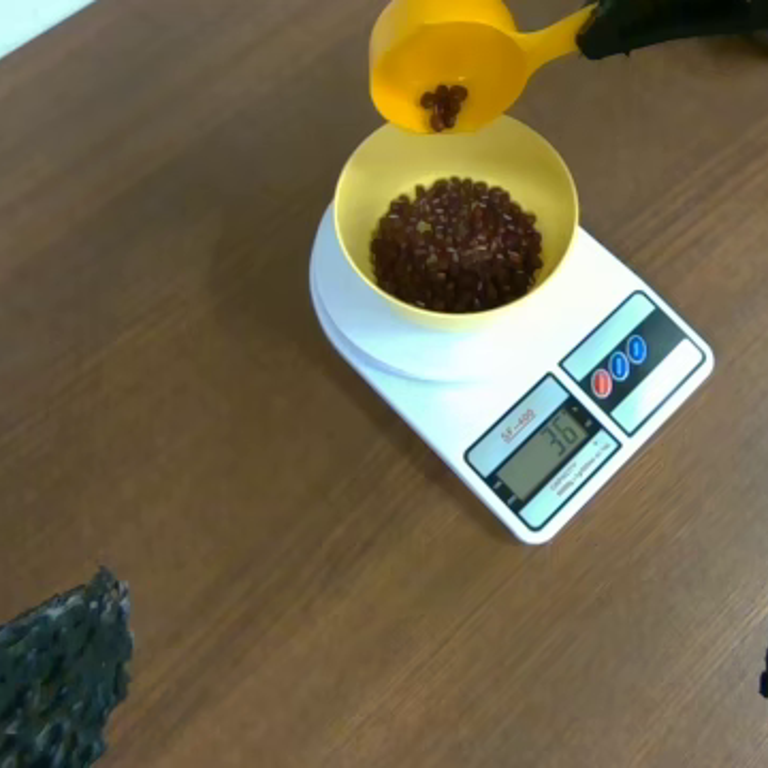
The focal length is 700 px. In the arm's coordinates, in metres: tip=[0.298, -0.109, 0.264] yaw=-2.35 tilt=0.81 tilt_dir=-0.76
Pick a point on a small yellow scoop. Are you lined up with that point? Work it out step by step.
Small yellow scoop: pixel (442, 41)
Spot straight below the gripper: (464, 639)
Gap right in the picture ≈ -0.009 m
Gap up in the picture ≈ 0.211 m
Picture right, in the arm's axes = (cos(yaw), sin(yaw)) = (cos(-2.35), sin(-2.35)) = (-0.703, -0.711)
Picture up, in the arm's axes = (-sin(yaw), cos(yaw)) = (0.711, -0.703)
Move = gap right × picture right + gap up × picture up = -0.009 × (-0.703, -0.711) + 0.211 × (0.711, -0.703) = (0.156, -0.142) m
New position = tip + move = (0.298, -0.109) + (0.156, -0.142) = (0.454, -0.251) m
Distance to move = √(0.156² + (-0.142)²) = 0.211 m
Lined up (within 0.02 m)? 0.211 ≥ 0.02, so no
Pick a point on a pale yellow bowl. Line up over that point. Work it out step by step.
Pale yellow bowl: pixel (504, 156)
Spot straight below the gripper: (464, 639)
Gap right in the picture ≈ 0.019 m
Gap up in the picture ≈ 0.245 m
Picture right, in the arm's axes = (cos(yaw), sin(yaw)) = (cos(-2.35), sin(-2.35)) = (-0.703, -0.711)
Picture up, in the arm's axes = (-sin(yaw), cos(yaw)) = (0.711, -0.703)
Move = gap right × picture right + gap up × picture up = 0.019 × (-0.703, -0.711) + 0.245 × (0.711, -0.703) = (0.161, -0.186) m
New position = tip + move = (0.298, -0.109) + (0.161, -0.186) = (0.459, -0.295) m
Distance to move = √(0.161² + (-0.186)²) = 0.246 m
Lined up before the move (within 0.02 m)? 0.246 ≥ 0.02, so no
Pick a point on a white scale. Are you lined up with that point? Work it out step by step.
White scale: pixel (536, 395)
Spot straight below the gripper: (464, 639)
Gap right in the picture ≈ 0.038 m
Gap up in the picture ≈ 0.124 m
Picture right, in the arm's axes = (cos(yaw), sin(yaw)) = (cos(-2.35), sin(-2.35)) = (-0.703, -0.711)
Picture up, in the arm's axes = (-sin(yaw), cos(yaw)) = (0.711, -0.703)
Move = gap right × picture right + gap up × picture up = 0.038 × (-0.703, -0.711) + 0.124 × (0.711, -0.703) = (0.061, -0.114) m
New position = tip + move = (0.298, -0.109) + (0.061, -0.114) = (0.359, -0.223) m
Distance to move = √(0.061² + (-0.114)²) = 0.129 m
Lined up (within 0.02 m)? 0.129 ≥ 0.02, so no
